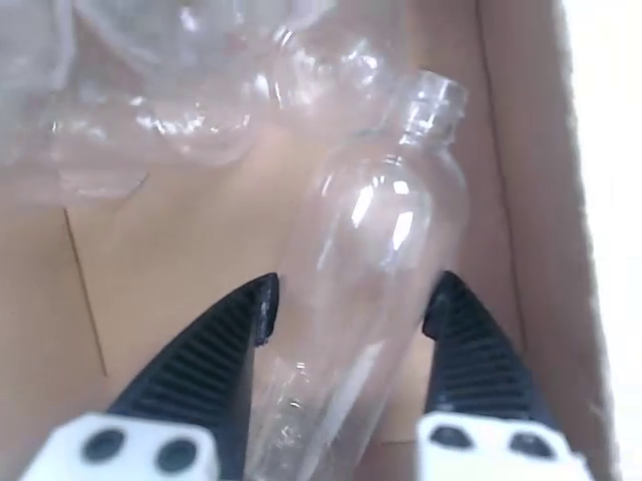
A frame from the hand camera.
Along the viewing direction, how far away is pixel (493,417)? Around 0.085 meters
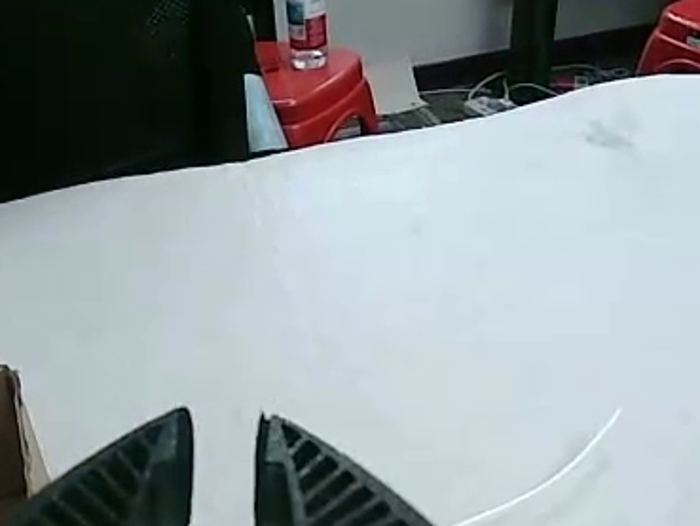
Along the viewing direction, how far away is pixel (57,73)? Around 0.554 meters
